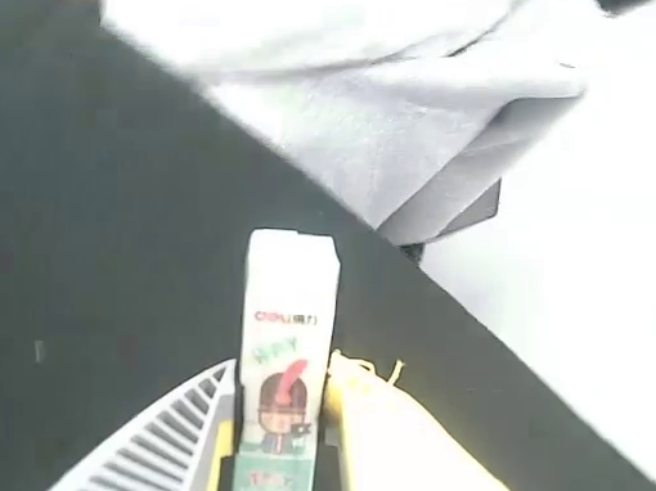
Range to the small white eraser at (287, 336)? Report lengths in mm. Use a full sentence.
Along the camera's viewing axis, the small white eraser at (287, 336) is 114 millimetres out.
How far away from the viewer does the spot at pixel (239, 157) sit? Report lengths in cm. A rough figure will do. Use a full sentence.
From where the picture was taken, the spot at pixel (239, 157) is about 41 centimetres away.
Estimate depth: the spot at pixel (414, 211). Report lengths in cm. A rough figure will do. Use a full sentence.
The camera is separated from the spot at pixel (414, 211) by 63 centimetres.
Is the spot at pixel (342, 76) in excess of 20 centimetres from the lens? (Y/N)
Y
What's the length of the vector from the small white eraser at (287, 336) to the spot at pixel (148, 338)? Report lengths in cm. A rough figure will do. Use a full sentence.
The Euclidean distance from the small white eraser at (287, 336) to the spot at pixel (148, 338) measures 24 centimetres.
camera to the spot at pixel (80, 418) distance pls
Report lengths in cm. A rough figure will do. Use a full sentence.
In camera coordinates, the spot at pixel (80, 418) has a depth of 30 centimetres.
